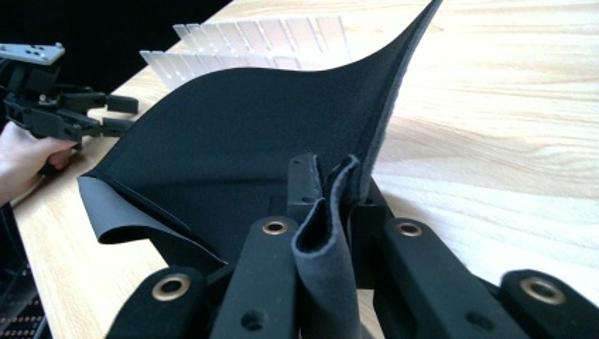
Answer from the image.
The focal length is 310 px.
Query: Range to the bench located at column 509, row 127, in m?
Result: 0.207 m
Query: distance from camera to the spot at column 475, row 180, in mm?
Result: 191 mm
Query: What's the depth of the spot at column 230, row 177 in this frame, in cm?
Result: 20.4 cm
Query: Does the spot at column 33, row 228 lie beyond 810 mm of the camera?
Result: no
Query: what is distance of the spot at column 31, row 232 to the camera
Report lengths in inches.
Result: 13.4 in
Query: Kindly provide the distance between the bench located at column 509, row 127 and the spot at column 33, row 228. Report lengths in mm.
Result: 475 mm
